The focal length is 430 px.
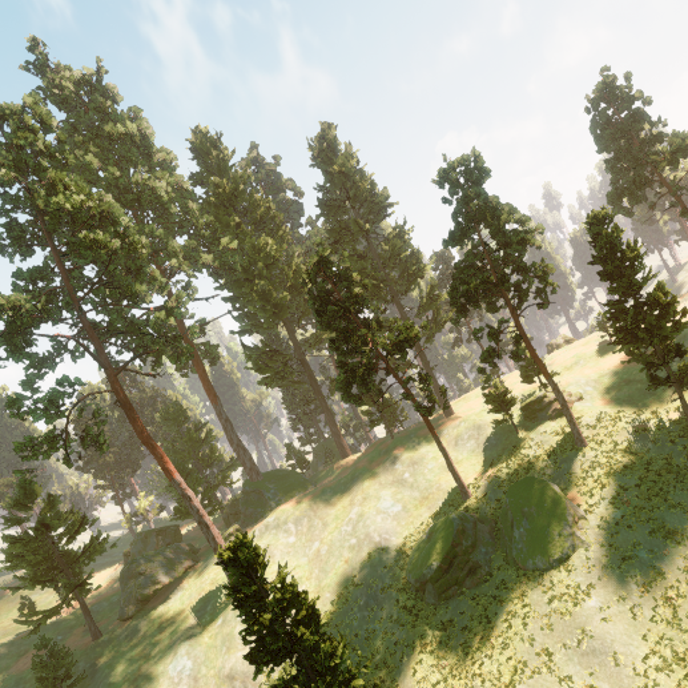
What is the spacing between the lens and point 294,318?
62.0 meters

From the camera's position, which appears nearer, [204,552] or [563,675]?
[563,675]

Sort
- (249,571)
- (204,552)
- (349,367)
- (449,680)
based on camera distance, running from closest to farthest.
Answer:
1. (249,571)
2. (449,680)
3. (349,367)
4. (204,552)

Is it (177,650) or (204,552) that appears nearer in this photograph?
(177,650)

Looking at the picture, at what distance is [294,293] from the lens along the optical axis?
58999mm

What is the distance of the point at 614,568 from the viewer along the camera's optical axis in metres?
22.5

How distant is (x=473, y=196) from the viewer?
103 feet

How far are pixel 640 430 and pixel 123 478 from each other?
71.9 meters

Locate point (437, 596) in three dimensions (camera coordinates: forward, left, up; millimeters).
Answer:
(28111, -6564, -17731)

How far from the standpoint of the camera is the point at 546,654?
68.8 ft

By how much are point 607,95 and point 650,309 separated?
1073 inches

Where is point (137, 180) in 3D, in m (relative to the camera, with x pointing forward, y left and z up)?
(48.02, 21.40, 16.95)

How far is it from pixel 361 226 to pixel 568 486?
122 ft

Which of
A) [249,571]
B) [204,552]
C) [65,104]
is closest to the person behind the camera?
[249,571]

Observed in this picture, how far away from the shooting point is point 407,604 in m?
29.6

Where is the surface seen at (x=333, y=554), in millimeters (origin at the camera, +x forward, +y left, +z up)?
(38135, 897, -19498)

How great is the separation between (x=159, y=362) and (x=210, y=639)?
88.8 feet

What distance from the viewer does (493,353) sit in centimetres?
3136

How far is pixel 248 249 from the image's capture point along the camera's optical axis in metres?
56.7

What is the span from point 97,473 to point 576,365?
236 ft

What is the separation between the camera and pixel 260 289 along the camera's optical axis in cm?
5502

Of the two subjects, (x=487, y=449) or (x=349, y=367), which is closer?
(x=349, y=367)

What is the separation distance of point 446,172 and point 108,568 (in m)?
71.2
